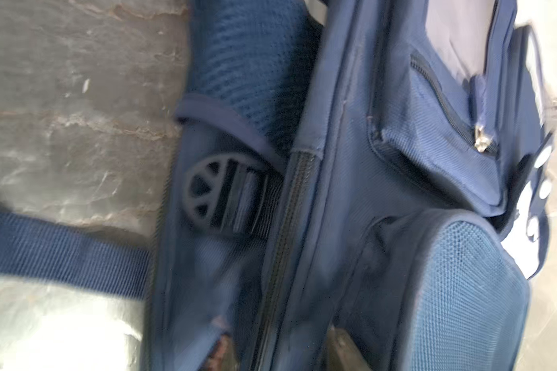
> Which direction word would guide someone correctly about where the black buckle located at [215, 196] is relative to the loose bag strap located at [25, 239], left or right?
right
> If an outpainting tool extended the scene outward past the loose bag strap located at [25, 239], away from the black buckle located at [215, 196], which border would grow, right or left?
left
